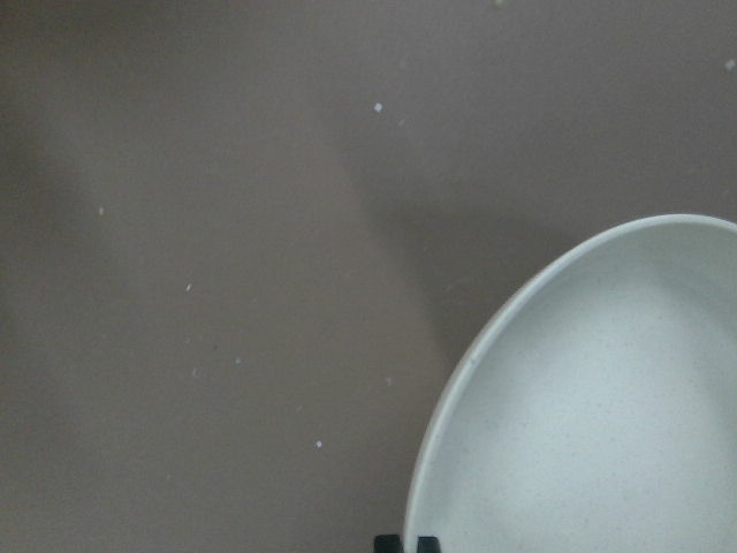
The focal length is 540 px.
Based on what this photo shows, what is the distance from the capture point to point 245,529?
0.826 feet

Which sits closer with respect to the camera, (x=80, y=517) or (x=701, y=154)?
(x=80, y=517)

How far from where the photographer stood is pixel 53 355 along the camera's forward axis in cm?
24.0

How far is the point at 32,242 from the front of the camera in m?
0.241

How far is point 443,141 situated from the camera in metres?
0.280

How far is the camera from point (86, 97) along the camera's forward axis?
0.815ft

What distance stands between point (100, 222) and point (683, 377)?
261 millimetres

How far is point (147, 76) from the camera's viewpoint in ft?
0.833

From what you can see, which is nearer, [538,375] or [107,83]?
[538,375]

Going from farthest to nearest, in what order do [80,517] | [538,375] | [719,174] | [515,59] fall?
1. [719,174]
2. [515,59]
3. [80,517]
4. [538,375]

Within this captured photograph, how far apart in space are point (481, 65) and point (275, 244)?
0.146 meters

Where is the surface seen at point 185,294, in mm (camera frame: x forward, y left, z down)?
(252, 86, 7)

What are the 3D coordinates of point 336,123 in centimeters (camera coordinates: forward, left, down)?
(27.0, 1.6, -7.8)

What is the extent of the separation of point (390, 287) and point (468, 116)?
0.100 meters

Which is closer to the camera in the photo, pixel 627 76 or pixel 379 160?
pixel 379 160

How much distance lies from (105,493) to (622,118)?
12.86 inches

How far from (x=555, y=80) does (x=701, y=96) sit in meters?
0.094

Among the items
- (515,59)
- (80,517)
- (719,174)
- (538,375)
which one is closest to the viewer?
(538,375)

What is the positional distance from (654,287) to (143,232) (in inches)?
8.76

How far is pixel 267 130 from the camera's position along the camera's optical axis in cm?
26.3

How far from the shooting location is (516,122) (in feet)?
0.945

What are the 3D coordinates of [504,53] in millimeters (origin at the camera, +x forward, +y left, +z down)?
(289, -73, -122)

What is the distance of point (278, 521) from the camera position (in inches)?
10.03
